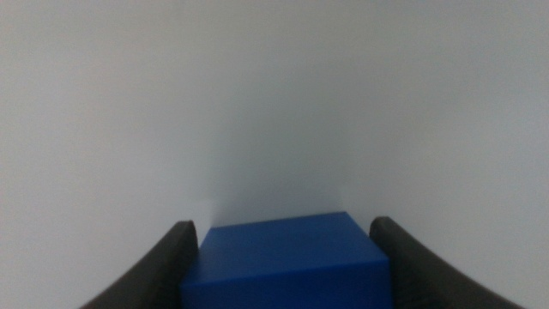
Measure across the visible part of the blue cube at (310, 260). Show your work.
Actual span ≈ 5.5 cm
Edge pixels: (195, 260), (388, 260)
Apparent span = 388 - 195 = 193 px
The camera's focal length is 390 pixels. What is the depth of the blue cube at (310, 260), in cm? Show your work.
Distance from the camera = focal length * actual span / apparent span = 390 * 5.5 / 193 = 11.1 cm
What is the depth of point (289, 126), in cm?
15.1
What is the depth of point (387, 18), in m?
0.152
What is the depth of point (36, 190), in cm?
14.8
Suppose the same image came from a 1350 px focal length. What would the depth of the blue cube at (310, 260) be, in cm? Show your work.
Distance from the camera = focal length * actual span / apparent span = 1350 * 5.5 / 193 = 38.5 cm
